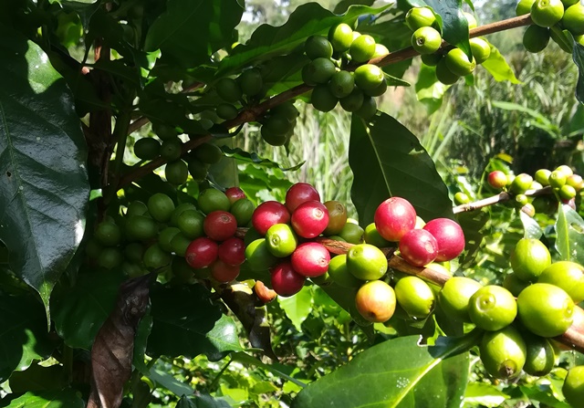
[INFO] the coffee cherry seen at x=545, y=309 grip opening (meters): 0.013
